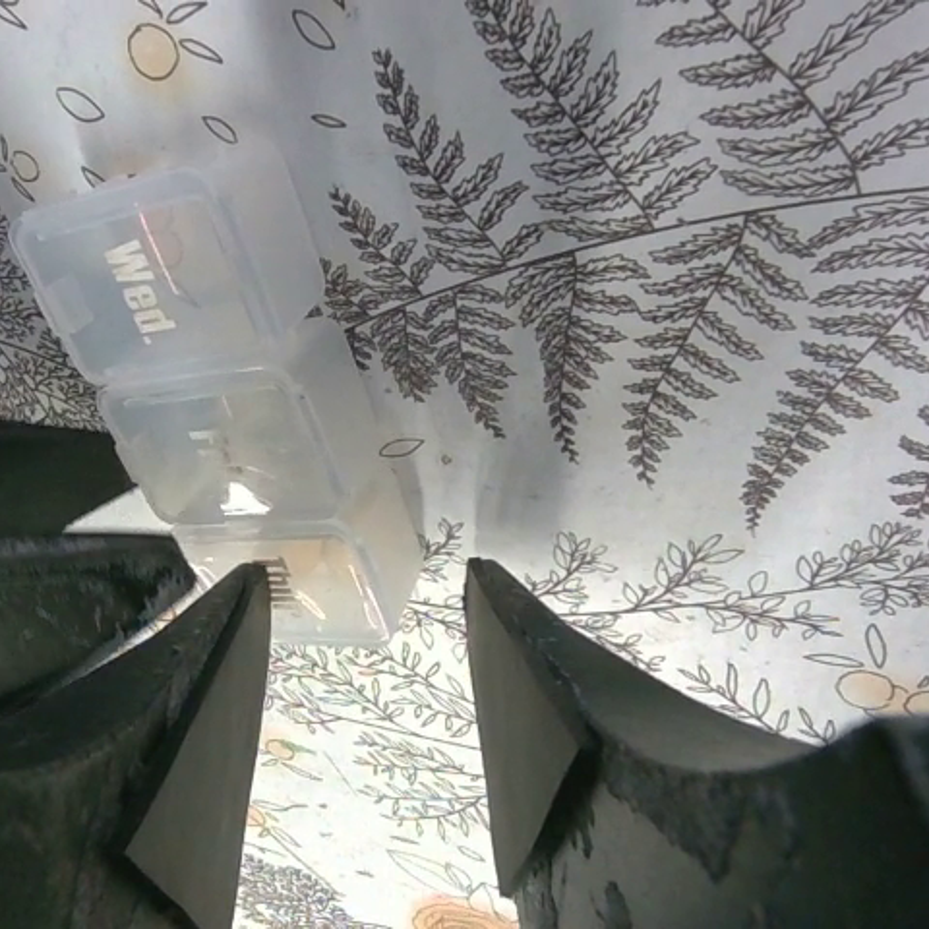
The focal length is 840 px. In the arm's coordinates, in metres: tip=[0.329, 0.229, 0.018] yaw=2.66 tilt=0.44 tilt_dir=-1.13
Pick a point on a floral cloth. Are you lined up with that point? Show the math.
Floral cloth: at (753, 242)
Where the gripper would land: (367, 576)
Offset right in the picture ≈ 0.050 m
Offset up in the picture ≈ 0.061 m
Picture right, in the arm's axes = (cos(yaw), sin(yaw)) = (cos(2.66), sin(2.66)) = (-0.886, 0.463)
Picture up, in the arm's axes = (-sin(yaw), cos(yaw)) = (-0.463, -0.886)
Move = offset right × picture right + offset up × picture up = 0.050 × (-0.886, 0.463) + 0.061 × (-0.463, -0.886) = (-0.073, -0.031) m
Goal = tip + move = (0.329, 0.229) + (-0.073, -0.031) = (0.256, 0.198) m
Length of the move = √((-0.073)² + (-0.031)²) = 0.079 m
Lined up (within 0.02 m)? 0.079 ≥ 0.02, so no
